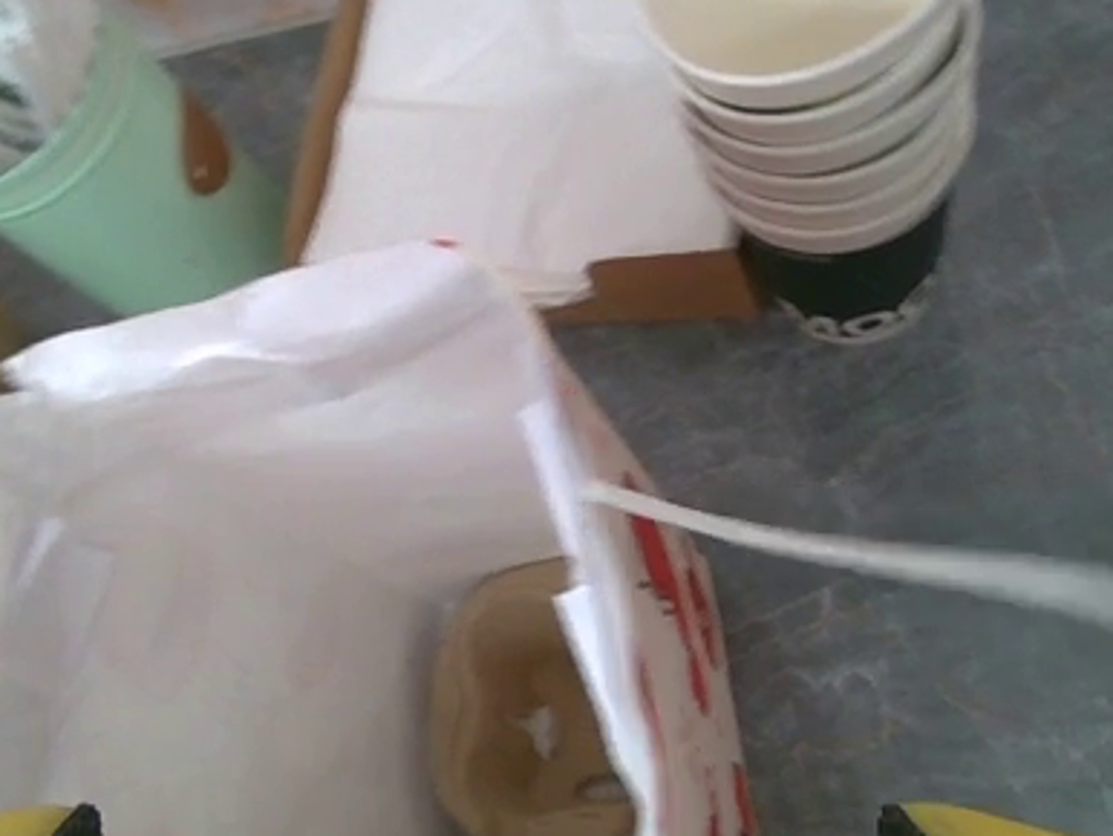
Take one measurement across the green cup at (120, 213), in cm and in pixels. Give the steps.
True size ≈ 9.7 cm
Edge pixels: (59, 274), (211, 124)
Apparent size = √((211 − 59)² + (274 − 124)²) = 214 px
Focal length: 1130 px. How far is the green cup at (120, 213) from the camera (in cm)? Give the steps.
Depth = focal length × true size / apparent size = 1130 × 9.7 / 214 = 51.2 cm
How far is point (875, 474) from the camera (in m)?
0.433
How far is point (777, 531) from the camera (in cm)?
43.7
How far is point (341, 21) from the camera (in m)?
0.566
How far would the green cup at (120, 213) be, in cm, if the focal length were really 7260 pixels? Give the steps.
Depth = focal length × true size / apparent size = 7260 × 9.7 / 214 = 329.1 cm
